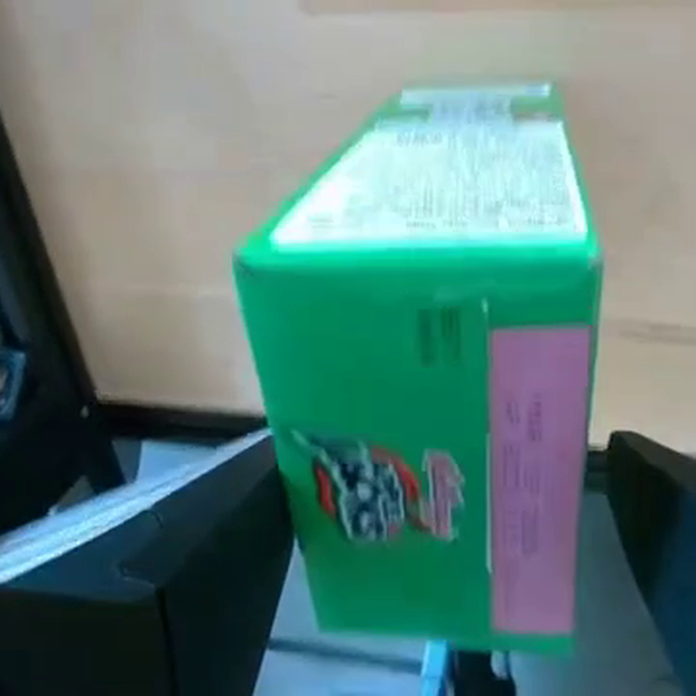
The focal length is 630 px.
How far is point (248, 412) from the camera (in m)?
0.24
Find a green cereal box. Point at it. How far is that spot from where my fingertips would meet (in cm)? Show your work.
Where the fingertips would meet: at (464, 462), depth ≈ 11.0 cm
Green cereal box: at (432, 368), depth ≈ 6.9 cm
Forward = object depth − fingertip depth = 6.9 − 11.0 = -4.1 cm
Right of the fingertips ≈ -0.7 cm
Down from the fingertips ≈ -1.7 cm
Total distance = √(forward² + right² + down²) = √((-4.1)² + (-0.7)² + (-1.7)²) = 4.5 cm
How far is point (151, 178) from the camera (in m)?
0.20
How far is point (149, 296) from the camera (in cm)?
22.3
